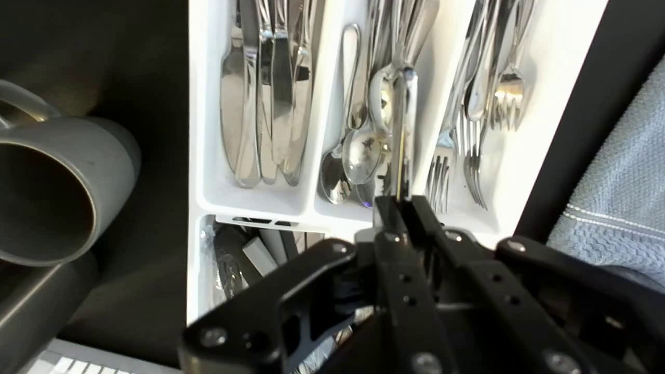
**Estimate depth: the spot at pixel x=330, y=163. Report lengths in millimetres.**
330

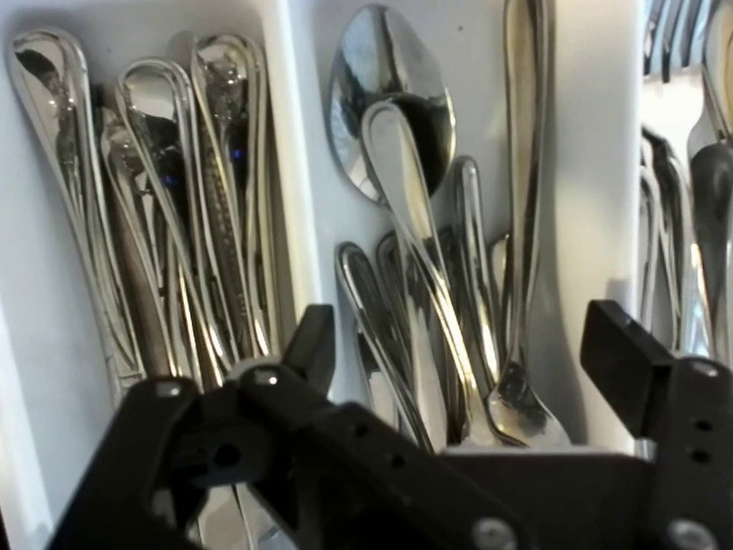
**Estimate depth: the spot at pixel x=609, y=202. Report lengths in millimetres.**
171

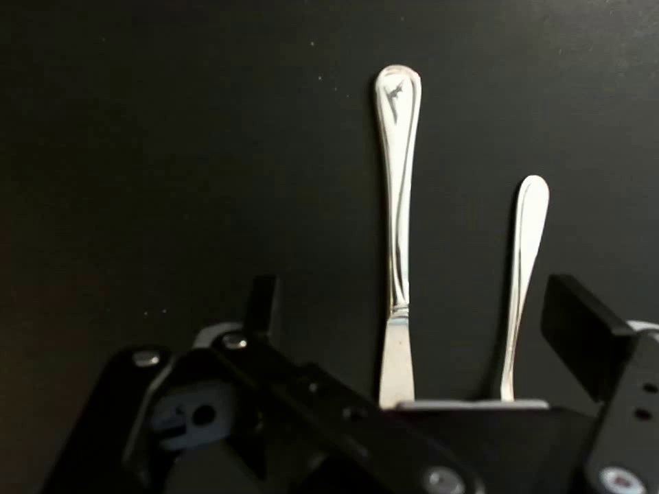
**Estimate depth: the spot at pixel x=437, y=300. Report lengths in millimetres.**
245

